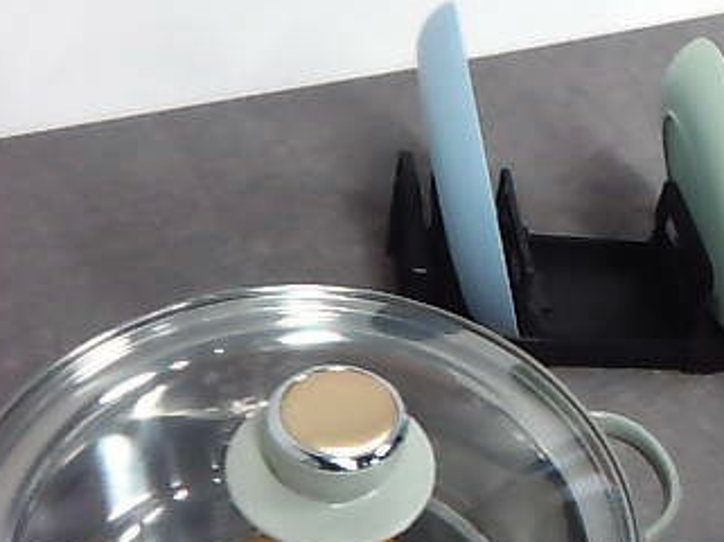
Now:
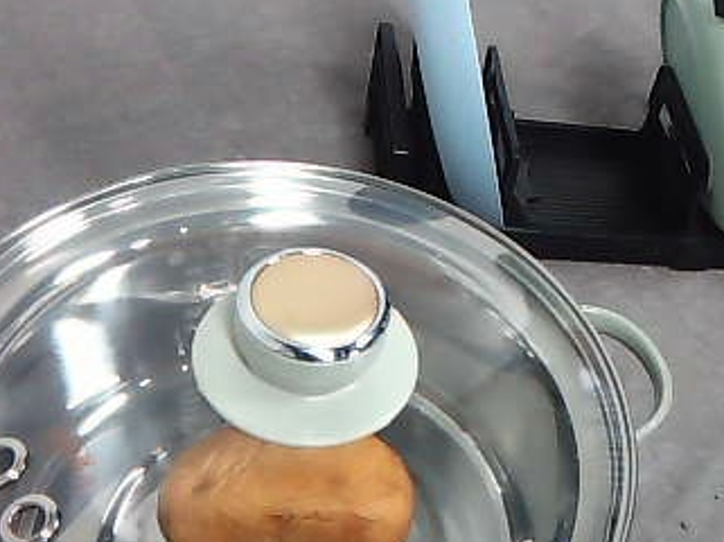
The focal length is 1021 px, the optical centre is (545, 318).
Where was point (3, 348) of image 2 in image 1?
[51, 466]
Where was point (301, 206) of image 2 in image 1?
[326, 325]
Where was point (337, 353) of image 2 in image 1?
[359, 462]
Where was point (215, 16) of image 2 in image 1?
[246, 149]
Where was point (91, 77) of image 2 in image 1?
[131, 210]
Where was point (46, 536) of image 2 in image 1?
out of view
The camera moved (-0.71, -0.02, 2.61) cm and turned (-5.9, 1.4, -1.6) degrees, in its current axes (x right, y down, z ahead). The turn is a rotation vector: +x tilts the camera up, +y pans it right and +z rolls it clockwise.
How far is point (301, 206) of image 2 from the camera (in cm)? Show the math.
Match in image 1: (326, 325)
Lens distortion: small
Corrected for the turn = (326, 325) rotated by (5.9, -1.4, 1.6) degrees = (300, 213)
Parallax in y = 213 − 206 = 7 px, too small to triangulate
Estimated depth ≈ 42.7 cm
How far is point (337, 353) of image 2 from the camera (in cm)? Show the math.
Match in image 1: (359, 462)
Lens distortion: small
Corrected for the turn = (359, 462) rotated by (5.9, -1.4, 1.6) degrees = (332, 351)
Parallax in x = 332 − 337 = -5 px, too small to triangulate
Estimated depth ≈ 30.4 cm
